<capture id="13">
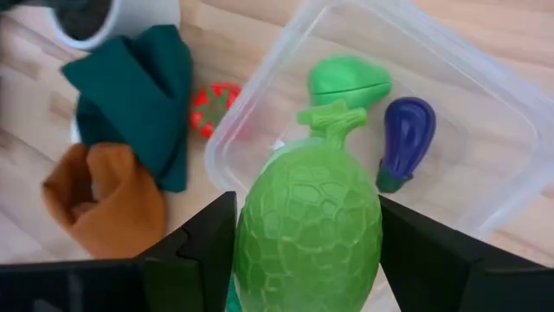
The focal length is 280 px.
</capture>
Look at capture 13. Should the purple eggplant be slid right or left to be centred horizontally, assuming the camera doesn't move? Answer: Left.
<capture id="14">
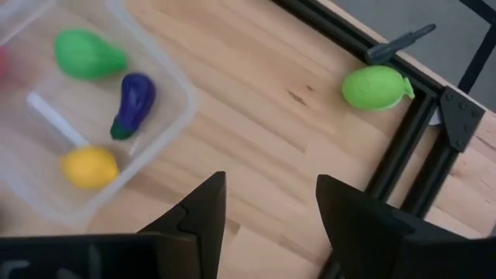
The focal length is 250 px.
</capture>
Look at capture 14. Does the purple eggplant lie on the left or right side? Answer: Left.
